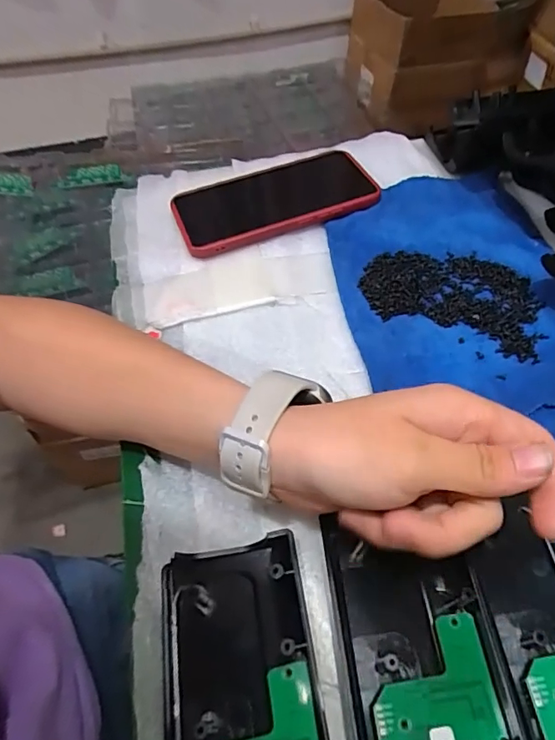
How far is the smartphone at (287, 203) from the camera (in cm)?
42.2
